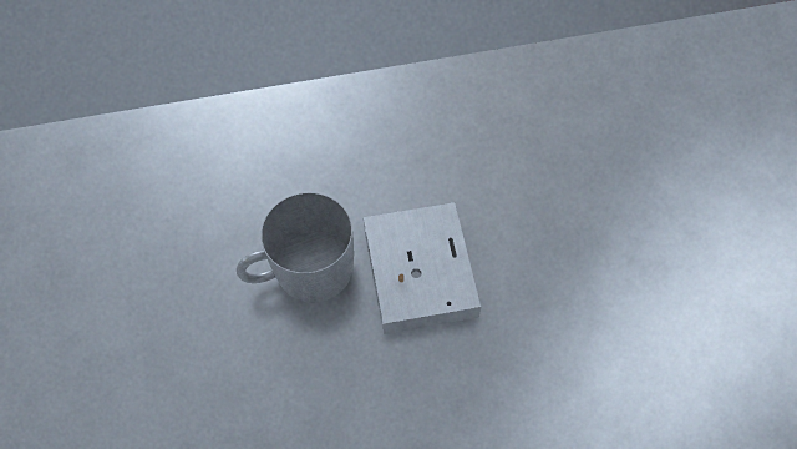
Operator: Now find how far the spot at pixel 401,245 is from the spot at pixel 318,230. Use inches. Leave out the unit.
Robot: 3.9
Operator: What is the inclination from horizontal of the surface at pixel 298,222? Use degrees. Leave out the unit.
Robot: 86
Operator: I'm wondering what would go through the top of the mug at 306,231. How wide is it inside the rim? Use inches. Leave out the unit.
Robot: 3.5
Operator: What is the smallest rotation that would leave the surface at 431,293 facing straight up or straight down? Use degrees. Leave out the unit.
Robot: 0
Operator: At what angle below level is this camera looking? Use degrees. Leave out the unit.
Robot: 62
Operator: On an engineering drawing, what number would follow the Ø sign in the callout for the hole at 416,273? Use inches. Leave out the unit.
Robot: 0.4
